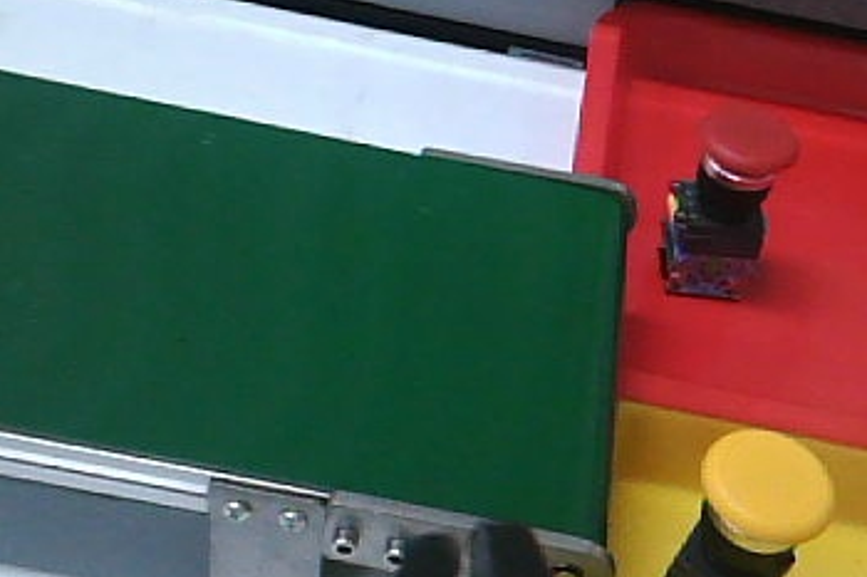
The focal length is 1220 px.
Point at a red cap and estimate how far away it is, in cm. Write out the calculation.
Pixel: (751, 142)
Endpoints: (704, 146), (798, 146)
Size in the image = 798 - 704 = 94 px
True size ~ 3.6 cm
Depth = focal length * true size / size in the image = 1220 * 3.6 / 94 = 46.7 cm
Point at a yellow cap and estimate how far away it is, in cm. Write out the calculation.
Pixel: (766, 484)
Endpoints: (742, 431), (792, 544)
Size in the image = sqrt((792 - 742)**2 + (544 - 431)**2) = 124 px
True size ~ 3.5 cm
Depth = focal length * true size / size in the image = 1220 * 3.5 / 124 = 34.4 cm
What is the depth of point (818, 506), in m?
0.341
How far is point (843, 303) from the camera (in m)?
0.512
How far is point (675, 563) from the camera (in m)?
0.376
